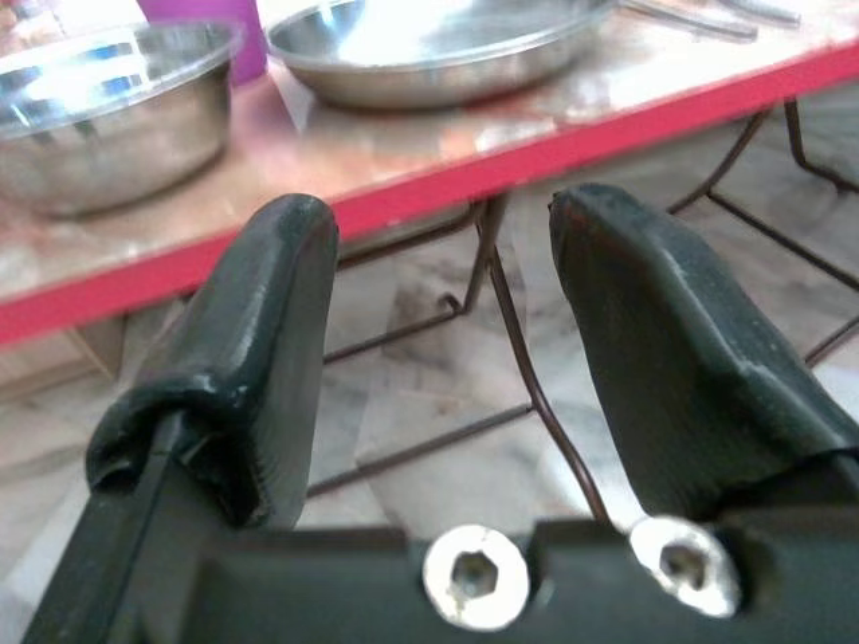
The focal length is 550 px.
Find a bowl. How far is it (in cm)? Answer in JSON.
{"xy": [448, 63], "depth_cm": 22.6}
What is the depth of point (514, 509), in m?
0.856
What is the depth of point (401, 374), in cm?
116.9
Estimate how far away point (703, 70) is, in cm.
25.0
